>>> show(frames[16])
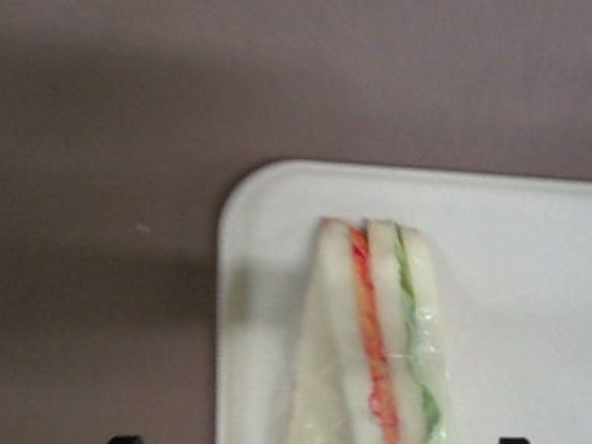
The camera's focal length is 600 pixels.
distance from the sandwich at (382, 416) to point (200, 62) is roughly 161 mm
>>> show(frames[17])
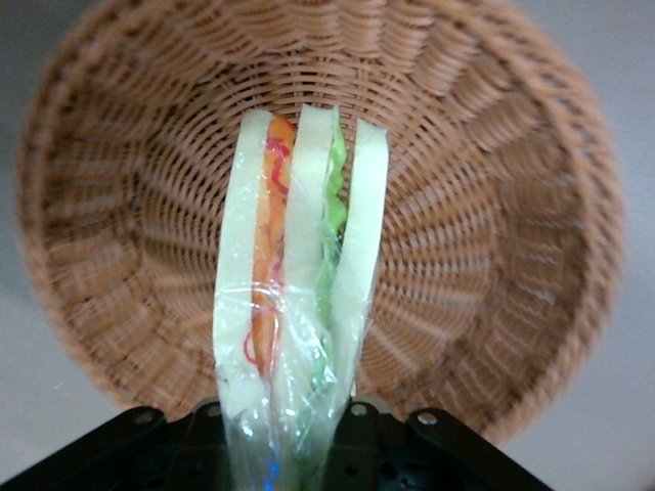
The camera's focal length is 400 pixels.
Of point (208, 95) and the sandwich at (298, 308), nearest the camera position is the sandwich at (298, 308).
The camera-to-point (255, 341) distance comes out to 108 mm.
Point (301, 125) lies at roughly 130 mm from the camera.
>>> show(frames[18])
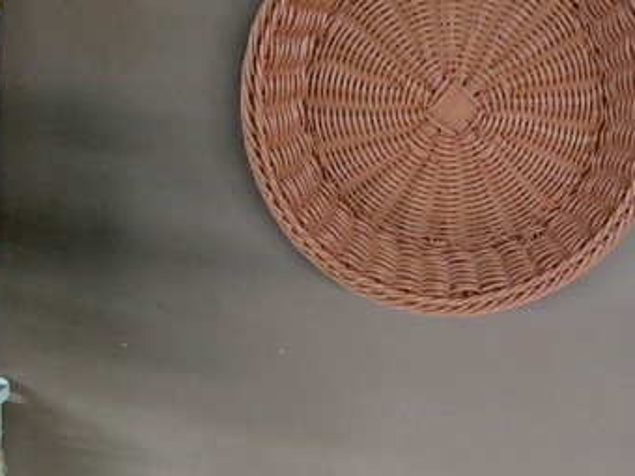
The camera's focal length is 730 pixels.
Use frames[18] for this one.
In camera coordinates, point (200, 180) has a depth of 588 mm.
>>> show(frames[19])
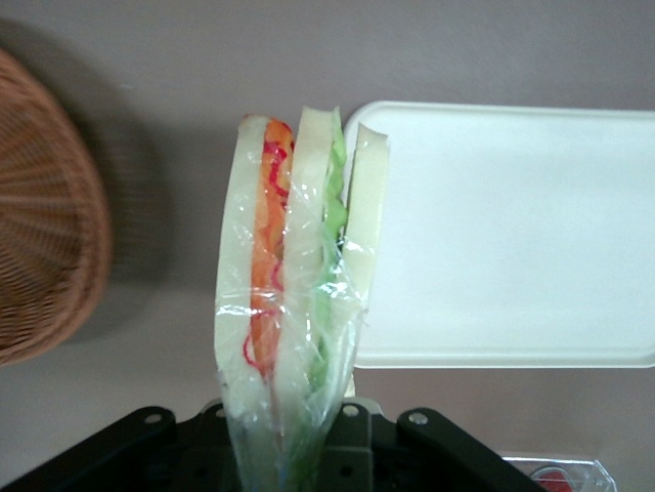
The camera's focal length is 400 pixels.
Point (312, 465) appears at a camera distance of 96 mm.
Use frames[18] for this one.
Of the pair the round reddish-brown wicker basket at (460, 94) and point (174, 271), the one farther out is point (174, 271).
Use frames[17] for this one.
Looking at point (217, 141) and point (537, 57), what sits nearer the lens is point (537, 57).
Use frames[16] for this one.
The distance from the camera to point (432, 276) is 280 mm.
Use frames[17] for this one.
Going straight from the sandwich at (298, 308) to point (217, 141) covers 138 mm.
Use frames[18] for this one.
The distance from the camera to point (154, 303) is 624 mm.
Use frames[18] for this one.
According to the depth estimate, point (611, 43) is 485 mm from the camera.
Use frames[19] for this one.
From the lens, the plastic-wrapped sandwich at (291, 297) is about 108 mm away.
